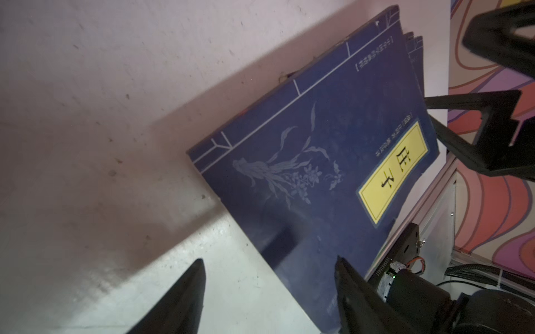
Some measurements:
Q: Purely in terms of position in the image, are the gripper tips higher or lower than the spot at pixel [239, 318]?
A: higher
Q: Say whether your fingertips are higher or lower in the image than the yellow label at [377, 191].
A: lower
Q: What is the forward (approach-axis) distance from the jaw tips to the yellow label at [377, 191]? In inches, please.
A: roughly 2.1 inches
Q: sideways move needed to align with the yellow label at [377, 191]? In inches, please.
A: right by 3.2 inches
